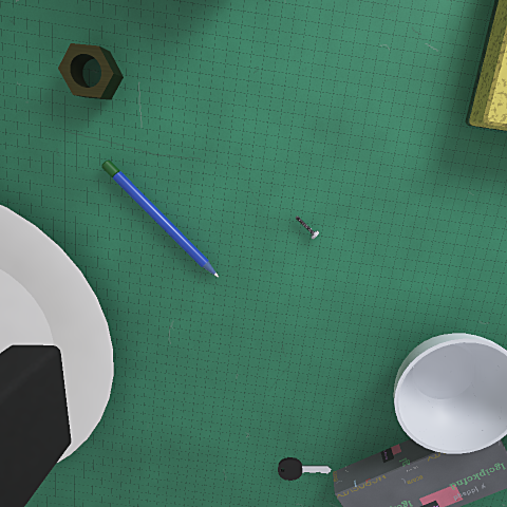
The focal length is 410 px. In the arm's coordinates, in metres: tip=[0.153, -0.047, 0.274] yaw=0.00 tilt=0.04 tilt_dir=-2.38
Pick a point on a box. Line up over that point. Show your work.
Box: pixel (424, 477)
Spot straight below the gripper: (305, 207)
Gap right in the image ≈ 0.105 m
Gap up in the image ≈ -0.221 m
Image right, in the arm's axes = (cos(yaw), sin(yaw)) = (cos(0.00), sin(0.00)) = (1.000, 0.000)
Image up, in the arm's axes = (-sin(yaw), cos(yaw)) = (0.000, 1.000)
Move = gap right × image right + gap up × image up = 0.105 × (1.000, 0.000) + (-0.221) × (0.000, 1.000) = (0.105, -0.221) m
Goal = tip + move = (0.153, -0.047) + (0.105, -0.221) = (0.258, -0.268) m
Distance to move = √(0.105² + (-0.221)²) = 0.245 m
Already lined up (within 0.02 m)? 0.245 ≥ 0.02, so no
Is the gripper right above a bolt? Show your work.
Bolt: pixel (308, 228)
Spot straight below the gripper: (305, 207)
Gap right in the image ≈ 0.002 m
Gap up in the image ≈ -0.015 m
Image right, in the arm's axes = (cos(yaw), sin(yaw)) = (cos(0.00), sin(0.00)) = (1.000, 0.000)
Image up, in the arm's axes = (-sin(yaw), cos(yaw)) = (0.000, 1.000)
Move = gap right × image right + gap up × image up = 0.002 × (1.000, 0.000) + (-0.015) × (0.000, 1.000) = (0.002, -0.015) m
Goal = tip + move = (0.153, -0.047) + (0.002, -0.015) = (0.155, -0.062) m
Distance to move = √(0.002² + (-0.015)²) = 0.015 m
Lined up (within 0.02 m)? 0.015 < 0.02, so yes
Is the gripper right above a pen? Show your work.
Pen: pixel (157, 216)
Spot straight below the gripper: (305, 207)
Gap right in the image ≈ -0.111 m
Gap up in the image ≈ -0.007 m
Image right, in the arm's axes = (cos(yaw), sin(yaw)) = (cos(0.00), sin(0.00)) = (1.000, 0.000)
Image up, in the arm's axes = (-sin(yaw), cos(yaw)) = (0.000, 1.000)
Move = gap right × image right + gap up × image up = -0.111 × (1.000, 0.000) + (-0.007) × (0.000, 1.000) = (-0.111, -0.007) m
Goal = tip + move = (0.153, -0.047) + (-0.111, -0.007) = (0.042, -0.054) m
Distance to move = √((-0.111)² + (-0.007)²) = 0.111 m
Lined up (within 0.02 m)? 0.111 ≥ 0.02, so no
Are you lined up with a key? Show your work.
Key: pixel (297, 468)
Spot straight below the gripper: (305, 207)
Gap right in the image ≈ -0.001 m
Gap up in the image ≈ -0.236 m
Image right, in the arm's axes = (cos(yaw), sin(yaw)) = (cos(0.00), sin(0.00)) = (1.000, 0.000)
Image up, in the arm's axes = (-sin(yaw), cos(yaw)) = (0.000, 1.000)
Move = gap right × image right + gap up × image up = -0.001 × (1.000, 0.000) + (-0.236) × (0.000, 1.000) = (-0.001, -0.236) m
Goal = tip + move = (0.153, -0.047) + (-0.001, -0.236) = (0.152, -0.283) m
Distance to move = √((-0.001)² + (-0.236)²) = 0.236 m
Lined up (within 0.02 m)? 0.236 ≥ 0.02, so no
